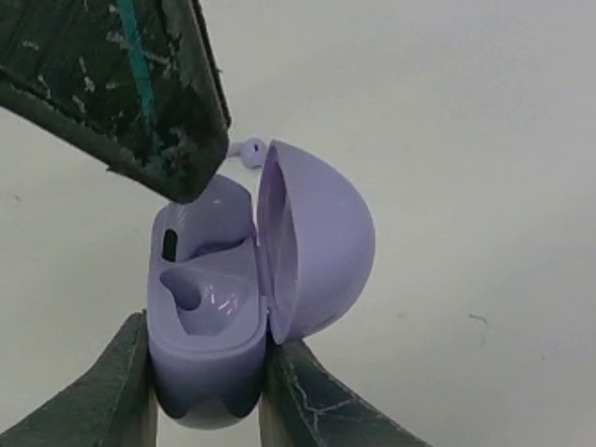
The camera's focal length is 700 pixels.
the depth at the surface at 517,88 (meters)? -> 0.465m
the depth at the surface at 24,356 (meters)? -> 0.306m
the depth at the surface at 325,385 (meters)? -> 0.103m
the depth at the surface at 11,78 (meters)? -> 0.095m
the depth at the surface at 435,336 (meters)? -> 0.342m
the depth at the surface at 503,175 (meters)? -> 0.415m
